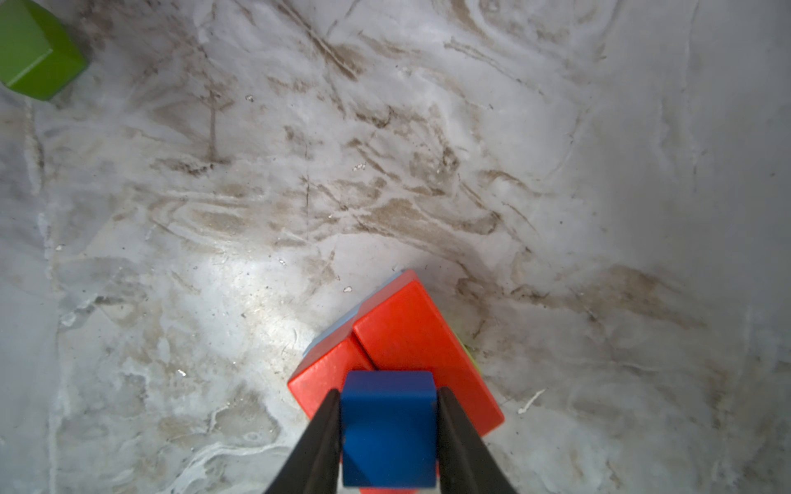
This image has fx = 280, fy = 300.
**Question:** How far are the gripper fingertips from the small dark-blue wood block at x=388, y=427?
**Answer:** 0.4 inches

